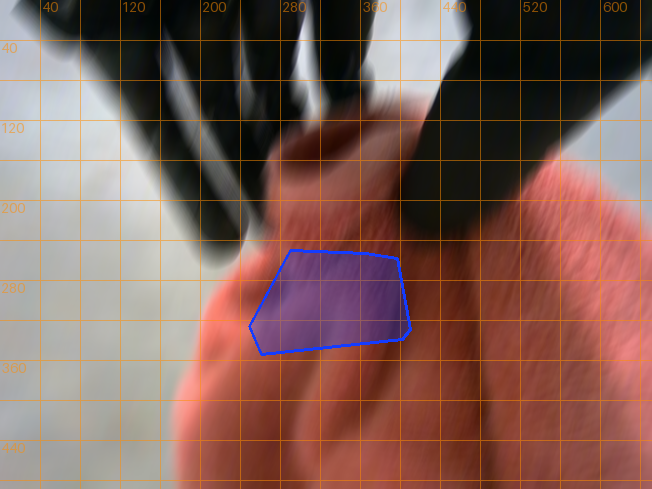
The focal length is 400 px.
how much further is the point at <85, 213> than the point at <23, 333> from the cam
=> About 82 mm
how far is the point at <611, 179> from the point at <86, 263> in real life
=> About 1132 mm
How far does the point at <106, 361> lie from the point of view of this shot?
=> About 533 mm
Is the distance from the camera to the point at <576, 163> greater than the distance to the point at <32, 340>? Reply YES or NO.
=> YES
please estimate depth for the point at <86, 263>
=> About 574 mm
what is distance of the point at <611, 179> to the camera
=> About 968 mm
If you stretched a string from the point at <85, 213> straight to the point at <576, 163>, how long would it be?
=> About 1042 mm
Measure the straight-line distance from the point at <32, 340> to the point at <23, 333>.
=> About 14 mm
